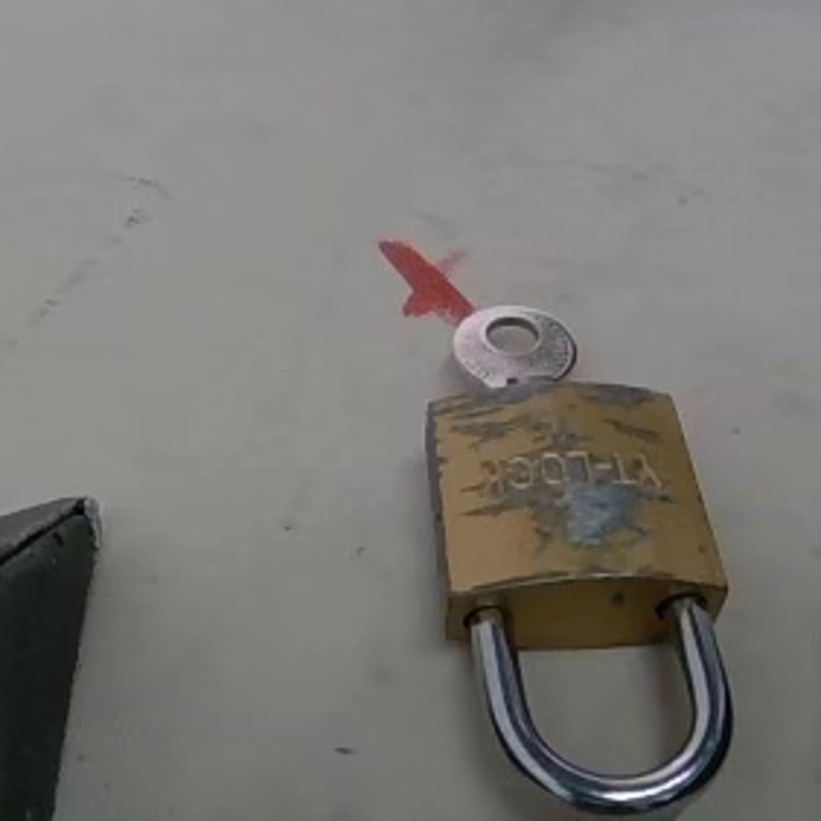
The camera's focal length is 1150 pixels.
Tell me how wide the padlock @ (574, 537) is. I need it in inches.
0.9
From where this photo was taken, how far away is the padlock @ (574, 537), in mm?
93
